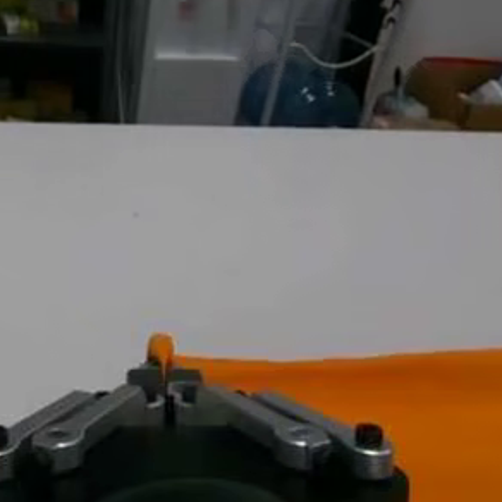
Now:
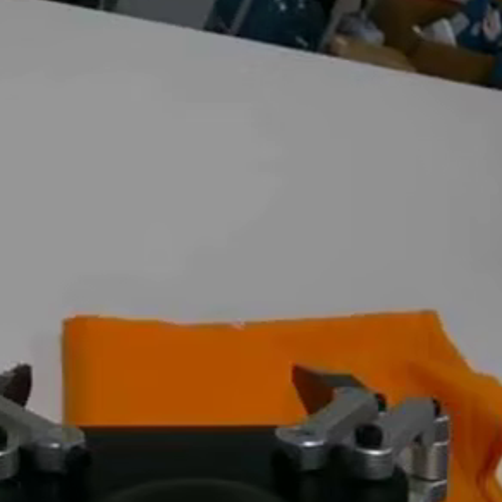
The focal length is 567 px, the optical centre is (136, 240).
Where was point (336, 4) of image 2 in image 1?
[368, 86]
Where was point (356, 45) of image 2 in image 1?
[400, 123]
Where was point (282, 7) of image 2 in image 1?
[311, 98]
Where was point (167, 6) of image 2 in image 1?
[189, 117]
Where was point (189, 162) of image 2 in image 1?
[173, 303]
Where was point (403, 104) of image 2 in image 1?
[476, 171]
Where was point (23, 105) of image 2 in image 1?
out of view
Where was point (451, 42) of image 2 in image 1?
out of view
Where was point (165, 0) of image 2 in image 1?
[186, 112]
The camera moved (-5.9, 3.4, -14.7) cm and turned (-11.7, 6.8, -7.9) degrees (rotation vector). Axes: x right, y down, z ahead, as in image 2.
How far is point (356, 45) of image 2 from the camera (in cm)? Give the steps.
In image 1: (400, 123)
Lens distortion: small
Corrected for the turn = (400, 123) rotated by (11.7, -6.8, 7.9) degrees = (356, 39)
Shift in y = 39 - 45 = -6 px, too small to triangulate
Depth by eye ≈ 191.8 cm
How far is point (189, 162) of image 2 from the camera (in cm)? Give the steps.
In image 1: (173, 303)
Lens distortion: small
Corrected for the turn = (173, 303) rotated by (11.7, -6.8, 7.9) degrees = (105, 187)
Shift in x = 105 - 189 = -84 px
Pixels from centre = 105 - 136 = -31 px
Depth = (focal length × move right - pixels from centre × move ahead) / shift = (567 × (-5.9) - (-31) × (-14.7)) / (-84) = (-3345.3 - 455.7) / (-84) = -3801 / (-84) = 45.2 cm
